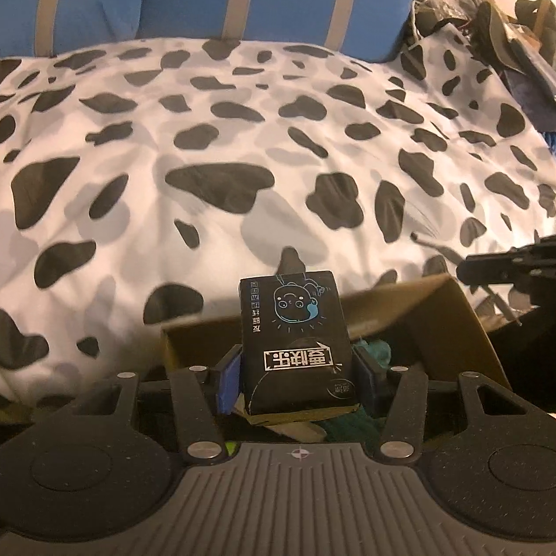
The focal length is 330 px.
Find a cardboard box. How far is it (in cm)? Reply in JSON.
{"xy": [443, 320], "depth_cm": 30.0}
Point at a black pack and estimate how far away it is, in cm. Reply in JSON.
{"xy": [296, 341], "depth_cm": 13.6}
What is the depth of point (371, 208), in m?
0.335
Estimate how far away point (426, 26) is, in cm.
55.9
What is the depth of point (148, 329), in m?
0.237
